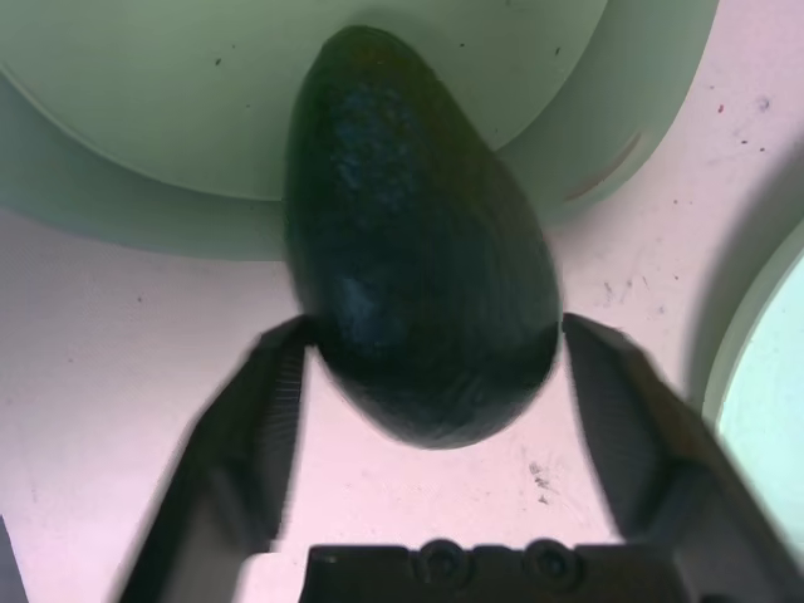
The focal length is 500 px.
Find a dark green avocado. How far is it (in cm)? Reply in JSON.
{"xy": [420, 258], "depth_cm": 9.1}
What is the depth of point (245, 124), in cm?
13.2
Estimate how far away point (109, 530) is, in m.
0.172
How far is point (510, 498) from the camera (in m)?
0.177
